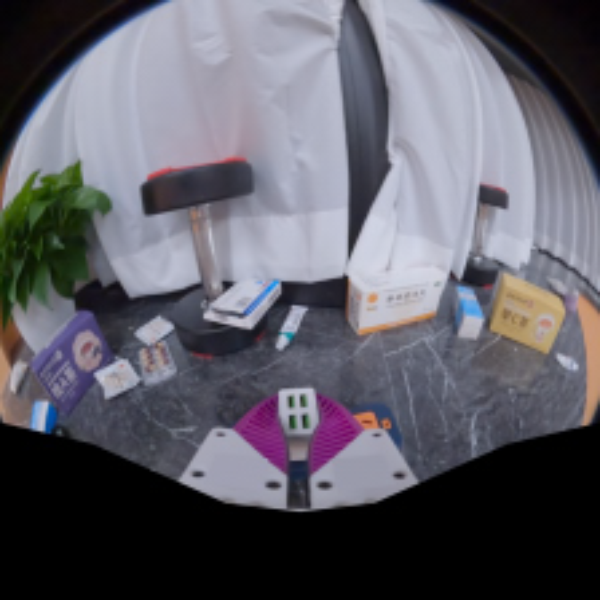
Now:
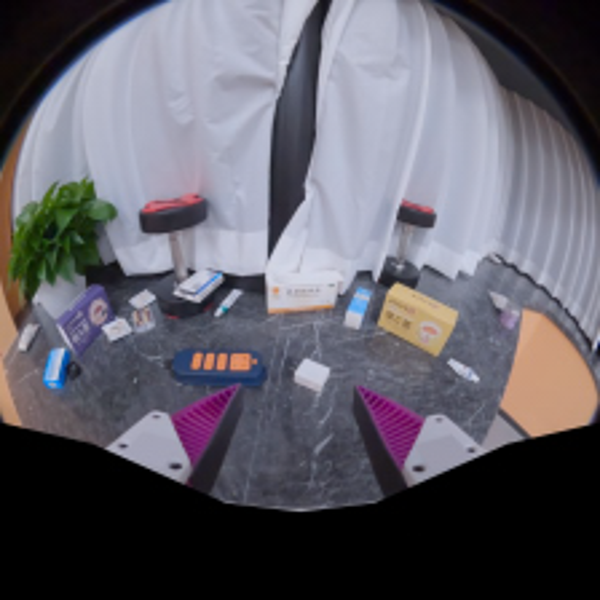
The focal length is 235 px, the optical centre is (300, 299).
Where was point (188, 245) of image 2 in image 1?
[221, 243]
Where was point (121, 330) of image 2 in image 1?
[123, 380]
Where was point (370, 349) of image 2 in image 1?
[498, 362]
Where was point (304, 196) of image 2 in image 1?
[390, 164]
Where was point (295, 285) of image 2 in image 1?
[397, 288]
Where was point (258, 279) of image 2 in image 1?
[336, 286]
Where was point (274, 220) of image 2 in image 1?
[353, 197]
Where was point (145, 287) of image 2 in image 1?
[158, 313]
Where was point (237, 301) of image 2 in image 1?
[303, 323]
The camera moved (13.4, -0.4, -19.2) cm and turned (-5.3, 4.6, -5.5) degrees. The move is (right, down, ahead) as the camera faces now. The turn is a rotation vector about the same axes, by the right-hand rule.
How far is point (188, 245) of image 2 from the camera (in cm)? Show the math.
In image 1: (221, 243)
Lens distortion: too large to triangulate
Depth ~ 55.3 cm
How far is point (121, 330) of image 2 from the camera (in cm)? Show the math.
In image 1: (123, 380)
Lens distortion: too large to triangulate
Depth ~ 44.2 cm
